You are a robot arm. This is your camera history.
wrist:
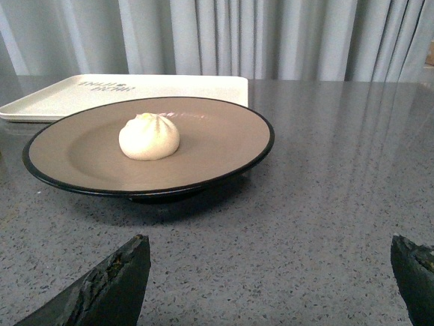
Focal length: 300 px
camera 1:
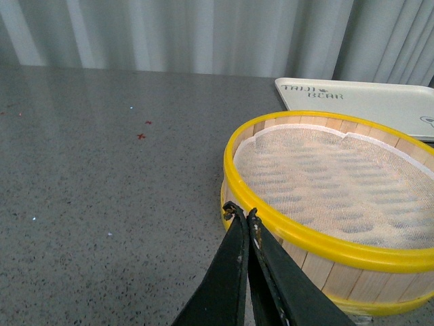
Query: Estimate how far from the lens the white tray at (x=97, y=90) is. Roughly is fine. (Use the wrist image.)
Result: about 23 inches
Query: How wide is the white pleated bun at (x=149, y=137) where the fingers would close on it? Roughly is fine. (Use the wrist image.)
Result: about 2 inches
